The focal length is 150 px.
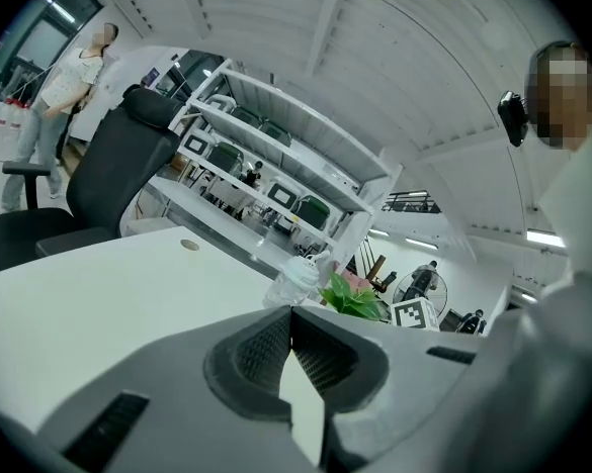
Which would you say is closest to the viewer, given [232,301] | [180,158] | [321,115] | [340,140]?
[232,301]

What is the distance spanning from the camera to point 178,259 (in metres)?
0.298

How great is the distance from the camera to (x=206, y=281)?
0.304 m

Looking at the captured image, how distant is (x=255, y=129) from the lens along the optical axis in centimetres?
100.9

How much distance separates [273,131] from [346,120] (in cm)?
145.4

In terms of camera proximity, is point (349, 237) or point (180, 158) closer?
point (349, 237)

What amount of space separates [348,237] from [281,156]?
111.9 centimetres

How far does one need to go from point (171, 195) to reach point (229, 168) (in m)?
0.551

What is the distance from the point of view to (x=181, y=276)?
0.858 feet

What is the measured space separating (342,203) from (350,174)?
1.649 ft

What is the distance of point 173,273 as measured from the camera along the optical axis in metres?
0.251

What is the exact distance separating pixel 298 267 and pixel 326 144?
1.537 meters

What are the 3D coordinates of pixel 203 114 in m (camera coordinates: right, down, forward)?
(-0.867, -1.165, 1.059)

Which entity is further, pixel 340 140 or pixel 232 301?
pixel 340 140

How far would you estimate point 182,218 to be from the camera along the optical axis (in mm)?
1645

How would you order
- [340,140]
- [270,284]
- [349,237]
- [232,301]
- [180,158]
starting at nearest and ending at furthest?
1. [232,301]
2. [270,284]
3. [340,140]
4. [349,237]
5. [180,158]

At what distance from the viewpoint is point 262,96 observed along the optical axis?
109.0 centimetres

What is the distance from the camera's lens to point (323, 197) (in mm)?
1756

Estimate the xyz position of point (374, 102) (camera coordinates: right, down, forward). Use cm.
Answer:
(105.3, -172.7, 145.8)

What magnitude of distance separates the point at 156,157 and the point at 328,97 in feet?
7.529

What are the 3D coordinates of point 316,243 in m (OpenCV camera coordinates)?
(0.588, 0.191, 4.394)

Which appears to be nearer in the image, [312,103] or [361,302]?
[361,302]

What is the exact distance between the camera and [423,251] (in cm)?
380.2
